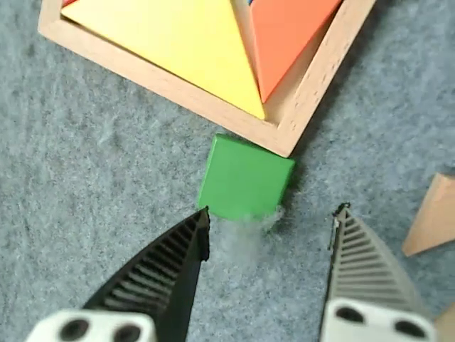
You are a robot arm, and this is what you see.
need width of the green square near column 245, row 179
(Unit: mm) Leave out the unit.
34
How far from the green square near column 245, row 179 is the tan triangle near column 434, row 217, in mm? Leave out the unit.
72
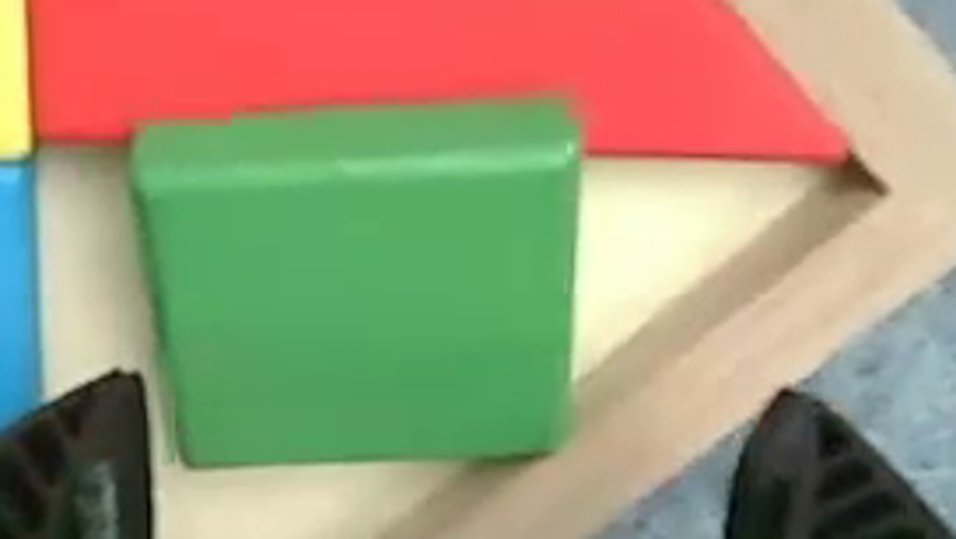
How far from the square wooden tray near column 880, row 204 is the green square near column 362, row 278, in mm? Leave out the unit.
45
